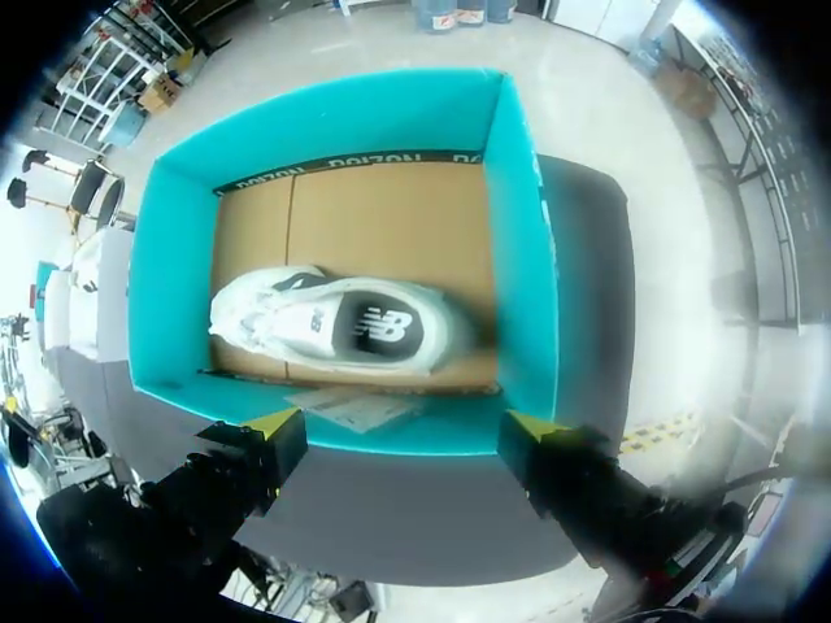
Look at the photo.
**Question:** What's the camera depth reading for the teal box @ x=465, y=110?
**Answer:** 20.1 cm

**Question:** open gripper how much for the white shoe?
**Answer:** 8.1 cm

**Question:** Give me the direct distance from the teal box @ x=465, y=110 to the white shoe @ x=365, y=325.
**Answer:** 23.0 cm

